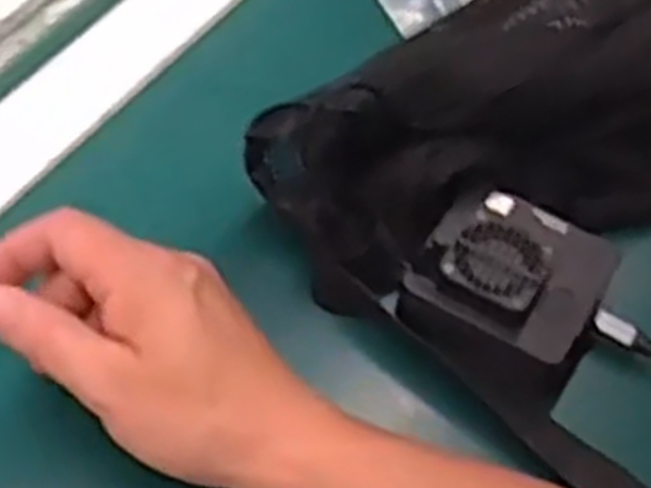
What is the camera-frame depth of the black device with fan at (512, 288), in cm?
48.2
